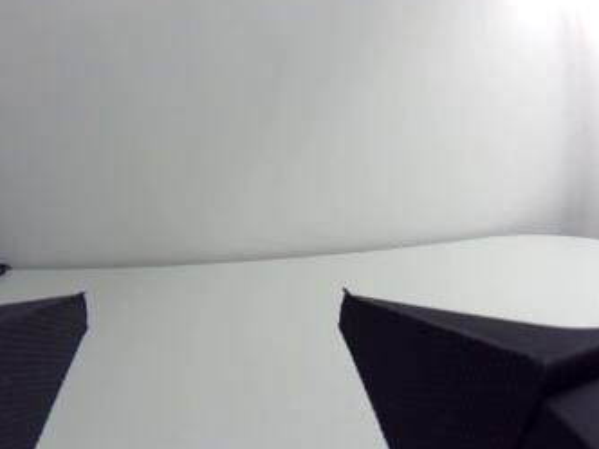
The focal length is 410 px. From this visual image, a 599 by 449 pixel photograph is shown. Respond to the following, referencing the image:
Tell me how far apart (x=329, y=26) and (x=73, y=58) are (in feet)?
1.652

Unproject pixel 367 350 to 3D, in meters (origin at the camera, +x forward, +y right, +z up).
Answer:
(0.102, 0.018, -0.032)

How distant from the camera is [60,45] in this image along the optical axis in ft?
2.036

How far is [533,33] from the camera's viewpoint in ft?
2.867

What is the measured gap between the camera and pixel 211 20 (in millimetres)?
686

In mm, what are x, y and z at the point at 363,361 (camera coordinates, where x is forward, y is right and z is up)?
(103, 18, -35)

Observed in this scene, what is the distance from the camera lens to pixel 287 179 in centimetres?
81.3

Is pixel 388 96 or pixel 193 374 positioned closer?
pixel 193 374

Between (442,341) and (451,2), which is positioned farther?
(451,2)

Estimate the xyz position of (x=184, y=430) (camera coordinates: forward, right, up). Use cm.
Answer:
(35.5, -10.2, -20.3)

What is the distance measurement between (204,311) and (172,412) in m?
0.237

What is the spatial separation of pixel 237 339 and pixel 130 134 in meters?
0.437

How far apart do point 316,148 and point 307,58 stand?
7.06 inches

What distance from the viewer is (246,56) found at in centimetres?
72.2

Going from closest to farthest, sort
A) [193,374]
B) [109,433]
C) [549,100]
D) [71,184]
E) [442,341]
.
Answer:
[442,341]
[109,433]
[193,374]
[71,184]
[549,100]

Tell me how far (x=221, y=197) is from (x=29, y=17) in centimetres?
53.2

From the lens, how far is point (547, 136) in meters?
0.970

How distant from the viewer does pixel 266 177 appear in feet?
2.628

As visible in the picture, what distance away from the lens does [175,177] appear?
0.756m

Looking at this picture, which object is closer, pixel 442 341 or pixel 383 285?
pixel 442 341

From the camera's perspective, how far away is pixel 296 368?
0.472m

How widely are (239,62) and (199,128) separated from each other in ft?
0.488

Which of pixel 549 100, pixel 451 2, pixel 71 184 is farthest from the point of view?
pixel 549 100
